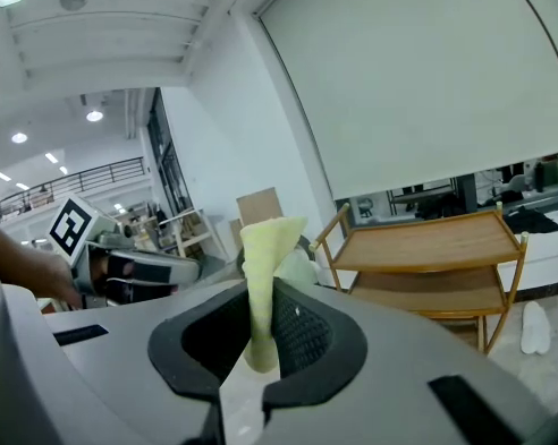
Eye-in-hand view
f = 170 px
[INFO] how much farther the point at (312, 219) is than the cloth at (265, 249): 1.124 meters
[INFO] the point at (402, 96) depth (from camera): 0.698 meters
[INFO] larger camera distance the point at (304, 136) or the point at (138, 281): The point at (304, 136)
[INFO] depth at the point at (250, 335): 0.100 meters
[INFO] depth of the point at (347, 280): 1.228 meters
